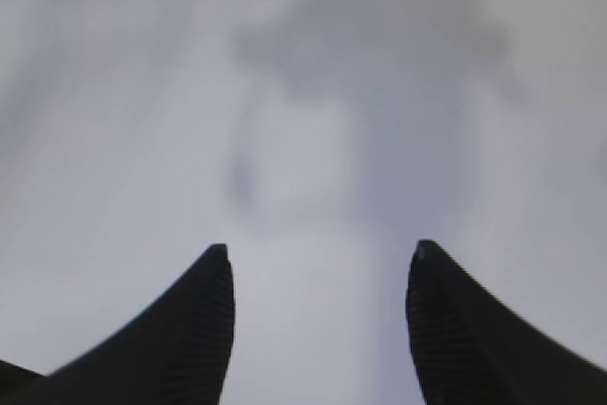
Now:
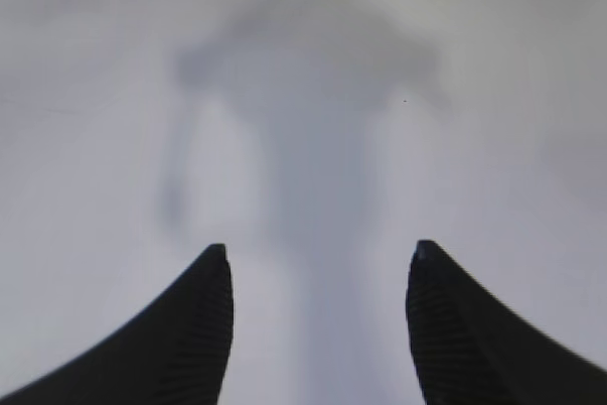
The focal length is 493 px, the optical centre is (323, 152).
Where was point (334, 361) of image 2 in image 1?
[403, 335]
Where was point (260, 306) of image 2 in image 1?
[333, 273]
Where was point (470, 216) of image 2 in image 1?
[558, 202]
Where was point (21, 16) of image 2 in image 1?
out of view
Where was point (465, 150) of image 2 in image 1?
[559, 133]
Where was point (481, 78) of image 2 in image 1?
[584, 56]
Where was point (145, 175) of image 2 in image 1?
[230, 136]
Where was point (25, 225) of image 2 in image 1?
[118, 175]
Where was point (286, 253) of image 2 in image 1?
[362, 224]
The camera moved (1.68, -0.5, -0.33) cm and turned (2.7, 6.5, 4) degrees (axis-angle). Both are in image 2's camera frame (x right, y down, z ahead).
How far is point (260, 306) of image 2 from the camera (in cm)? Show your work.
In image 1: (333, 273)
Lens distortion: small
Without the rotation = (333, 273) rotated by (-2.7, -6.5, -4) degrees = (286, 299)
Disparity in x = 286 - 260 = 26 px
Pixels from centre = 286 - 323 = -37 px
Depth = (focal length · move right - pixels from centre · move ahead) / disparity = (493 · 1.68 - (-37) · (-0.33)) / 26 = (828.24 - 12.21) / 26 = 816.03 / 26 = 31.4 cm
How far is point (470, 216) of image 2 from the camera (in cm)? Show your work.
In image 1: (558, 202)
Lens distortion: small
Without the rotation = (558, 202) rotated by (-2.7, -6.5, -4) degrees = (497, 209)
Disparity in x = 497 - 470 = 27 px
Pixels from centre = 497 - 323 = 174 px
Depth = (focal length · move right - pixels from centre · move ahead) / disparity = (493 · 1.68 - 174 · (-0.33)) / 27 = (828.24 - (-57.42)) / 27 = 885.66 / 27 = 32.8 cm
